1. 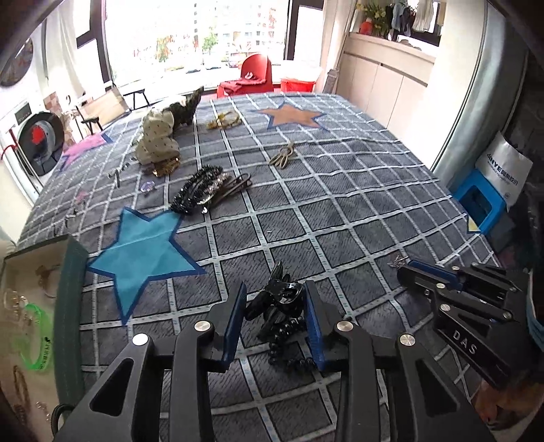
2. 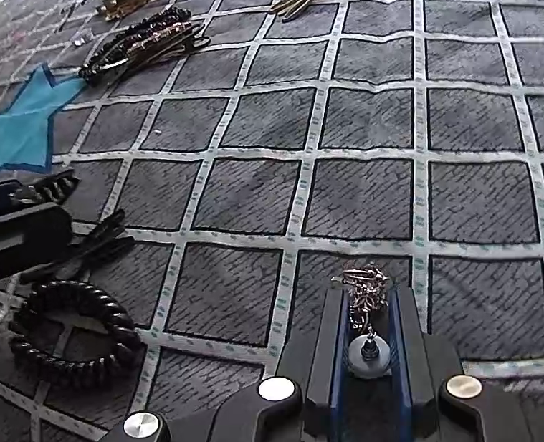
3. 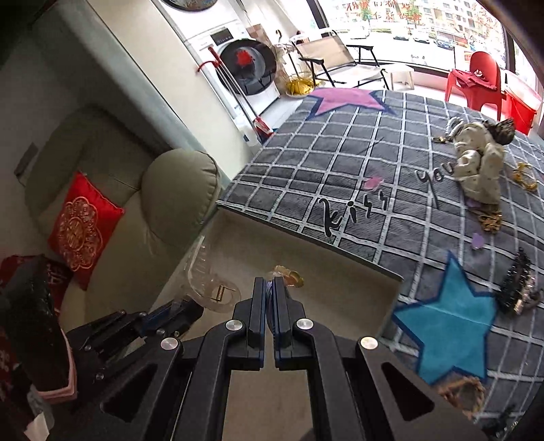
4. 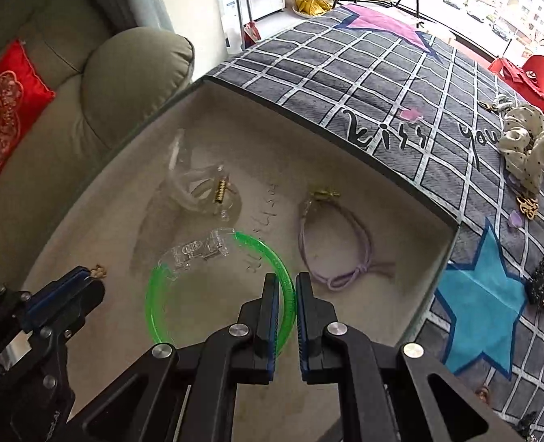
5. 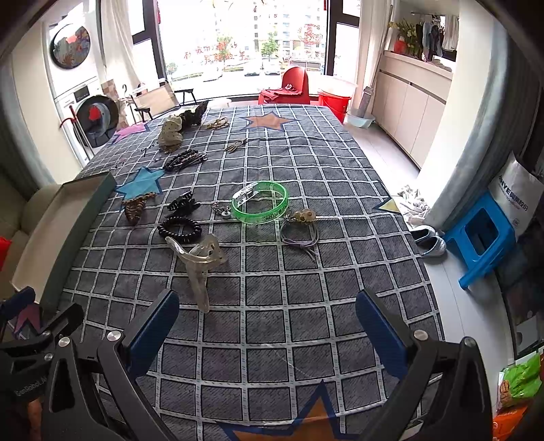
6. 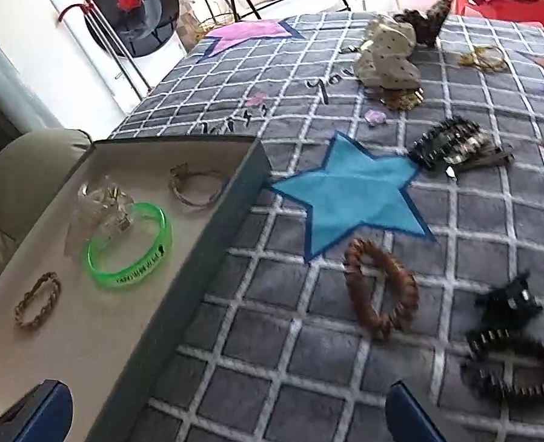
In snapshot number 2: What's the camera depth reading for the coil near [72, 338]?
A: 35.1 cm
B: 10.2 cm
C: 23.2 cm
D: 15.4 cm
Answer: D: 15.4 cm
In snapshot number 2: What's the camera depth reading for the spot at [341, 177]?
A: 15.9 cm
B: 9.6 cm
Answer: A: 15.9 cm
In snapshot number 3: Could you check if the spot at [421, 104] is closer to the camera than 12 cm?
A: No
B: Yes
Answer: A: No
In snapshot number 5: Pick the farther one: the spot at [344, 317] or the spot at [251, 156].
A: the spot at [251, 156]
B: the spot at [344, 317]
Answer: A: the spot at [251, 156]
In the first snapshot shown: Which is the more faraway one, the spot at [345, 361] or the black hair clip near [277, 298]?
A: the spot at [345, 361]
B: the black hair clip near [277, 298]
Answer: B: the black hair clip near [277, 298]
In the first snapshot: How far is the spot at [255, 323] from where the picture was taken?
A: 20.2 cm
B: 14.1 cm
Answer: B: 14.1 cm
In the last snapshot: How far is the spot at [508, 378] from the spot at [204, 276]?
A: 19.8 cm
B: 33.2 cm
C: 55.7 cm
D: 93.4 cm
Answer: A: 19.8 cm
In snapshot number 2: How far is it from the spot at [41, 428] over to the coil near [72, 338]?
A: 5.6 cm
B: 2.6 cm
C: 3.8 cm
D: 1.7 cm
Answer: C: 3.8 cm
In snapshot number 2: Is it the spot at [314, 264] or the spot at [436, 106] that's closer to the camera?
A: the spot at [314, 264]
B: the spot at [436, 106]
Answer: A: the spot at [314, 264]
